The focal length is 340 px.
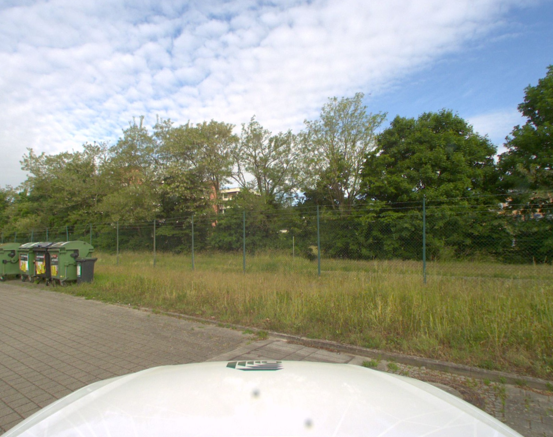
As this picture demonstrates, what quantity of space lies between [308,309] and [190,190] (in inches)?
1019

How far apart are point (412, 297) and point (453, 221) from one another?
613 inches

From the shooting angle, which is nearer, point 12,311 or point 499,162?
point 12,311

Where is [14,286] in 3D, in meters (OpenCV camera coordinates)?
(-8.68, 2.22, 10.35)

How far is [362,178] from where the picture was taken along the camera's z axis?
74.7 feet

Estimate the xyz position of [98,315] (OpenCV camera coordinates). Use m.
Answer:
(-3.54, 1.89, 6.34)

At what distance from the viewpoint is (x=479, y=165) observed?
70.6 feet

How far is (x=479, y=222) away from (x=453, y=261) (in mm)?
4017

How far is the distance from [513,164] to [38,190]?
2383 inches

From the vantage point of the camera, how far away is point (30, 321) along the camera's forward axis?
578 cm

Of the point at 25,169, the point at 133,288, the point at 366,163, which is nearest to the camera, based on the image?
the point at 133,288

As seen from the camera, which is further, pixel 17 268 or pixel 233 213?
pixel 233 213

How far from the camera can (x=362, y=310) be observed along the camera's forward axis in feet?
18.3

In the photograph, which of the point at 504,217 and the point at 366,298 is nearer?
the point at 366,298

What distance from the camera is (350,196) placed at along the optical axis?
986 inches

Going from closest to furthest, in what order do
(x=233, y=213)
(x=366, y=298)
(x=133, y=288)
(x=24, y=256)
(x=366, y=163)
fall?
(x=366, y=298), (x=133, y=288), (x=24, y=256), (x=366, y=163), (x=233, y=213)

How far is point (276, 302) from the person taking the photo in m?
6.36

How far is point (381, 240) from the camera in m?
21.7

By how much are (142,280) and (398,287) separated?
684 cm

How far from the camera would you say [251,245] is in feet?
90.3

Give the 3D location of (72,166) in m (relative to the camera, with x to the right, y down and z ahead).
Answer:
(-26.54, -6.54, 41.83)

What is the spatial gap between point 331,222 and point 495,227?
951 cm

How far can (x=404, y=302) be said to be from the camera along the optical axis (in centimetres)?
590
